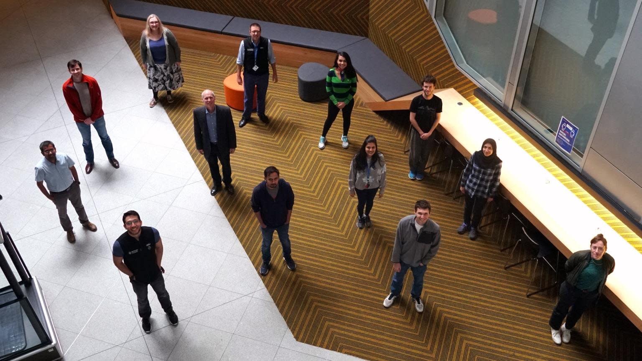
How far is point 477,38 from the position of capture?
7.07 meters

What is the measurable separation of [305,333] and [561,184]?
3.26m

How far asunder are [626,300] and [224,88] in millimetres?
6330

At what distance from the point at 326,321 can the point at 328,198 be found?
1.86 m

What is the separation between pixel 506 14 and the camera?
6.40 meters

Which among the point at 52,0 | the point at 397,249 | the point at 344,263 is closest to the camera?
the point at 397,249

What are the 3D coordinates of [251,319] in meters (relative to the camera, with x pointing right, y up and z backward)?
(-0.72, -1.45, -5.78)

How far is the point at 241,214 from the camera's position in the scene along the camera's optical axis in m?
6.93

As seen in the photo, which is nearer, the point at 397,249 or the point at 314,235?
the point at 397,249

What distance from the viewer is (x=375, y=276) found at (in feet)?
20.4

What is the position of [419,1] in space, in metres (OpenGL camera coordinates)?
(1.40, 2.53, -7.86)

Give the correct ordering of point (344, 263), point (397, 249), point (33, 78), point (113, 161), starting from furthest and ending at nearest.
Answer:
point (33, 78) > point (113, 161) > point (344, 263) > point (397, 249)

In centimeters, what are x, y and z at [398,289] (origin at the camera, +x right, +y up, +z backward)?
(81, -113, -577)

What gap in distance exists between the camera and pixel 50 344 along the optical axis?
524 centimetres

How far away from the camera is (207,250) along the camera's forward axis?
6492 mm

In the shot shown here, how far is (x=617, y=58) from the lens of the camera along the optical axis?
506 centimetres

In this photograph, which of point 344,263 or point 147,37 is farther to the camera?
point 147,37

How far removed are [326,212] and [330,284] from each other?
1.13 metres

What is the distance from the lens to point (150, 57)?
27.0ft

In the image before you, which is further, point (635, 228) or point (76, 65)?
point (76, 65)

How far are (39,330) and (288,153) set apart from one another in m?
3.86

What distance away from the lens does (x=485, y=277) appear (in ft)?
20.4

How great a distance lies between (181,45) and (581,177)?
23.3ft
